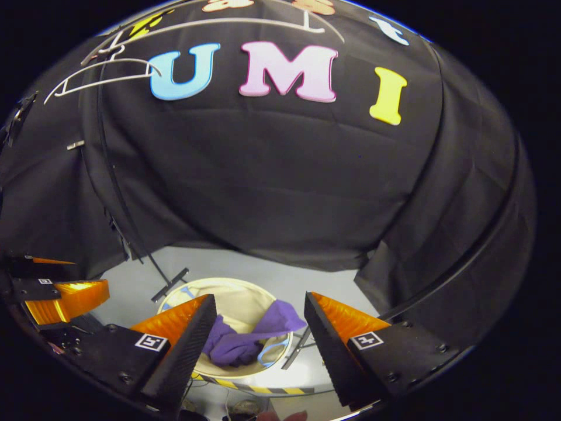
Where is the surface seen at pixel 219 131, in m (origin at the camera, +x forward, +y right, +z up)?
(0.629, -0.224, 0.346)

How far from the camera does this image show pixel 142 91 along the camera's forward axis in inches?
17.95

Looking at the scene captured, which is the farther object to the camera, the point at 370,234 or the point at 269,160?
the point at 370,234

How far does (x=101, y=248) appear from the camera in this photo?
82.5 cm

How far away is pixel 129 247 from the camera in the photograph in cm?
92.8

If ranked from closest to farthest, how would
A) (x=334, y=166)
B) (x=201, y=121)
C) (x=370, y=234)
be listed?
(x=201, y=121)
(x=334, y=166)
(x=370, y=234)

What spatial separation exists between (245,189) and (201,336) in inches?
29.57

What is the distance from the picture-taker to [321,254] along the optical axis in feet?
3.683

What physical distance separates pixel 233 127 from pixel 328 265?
1.029 metres

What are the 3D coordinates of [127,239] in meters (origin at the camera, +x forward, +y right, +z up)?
(0.904, -0.991, -0.211)

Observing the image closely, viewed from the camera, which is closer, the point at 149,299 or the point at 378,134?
the point at 378,134

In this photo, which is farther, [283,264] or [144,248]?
[283,264]

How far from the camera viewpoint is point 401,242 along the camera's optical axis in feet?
2.925

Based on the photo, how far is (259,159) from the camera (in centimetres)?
71.7

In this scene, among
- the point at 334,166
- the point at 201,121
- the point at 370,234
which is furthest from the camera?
the point at 370,234

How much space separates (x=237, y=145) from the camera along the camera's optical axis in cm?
67.4

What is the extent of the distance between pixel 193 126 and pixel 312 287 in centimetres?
112.9

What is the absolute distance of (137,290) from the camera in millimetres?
812

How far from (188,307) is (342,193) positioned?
82.5cm

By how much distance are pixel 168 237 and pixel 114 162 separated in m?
0.629

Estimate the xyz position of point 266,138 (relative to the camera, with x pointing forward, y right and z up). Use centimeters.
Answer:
(66.1, -4.8, 30.8)

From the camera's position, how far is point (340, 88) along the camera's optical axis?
52.7cm

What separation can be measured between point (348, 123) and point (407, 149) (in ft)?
1.119
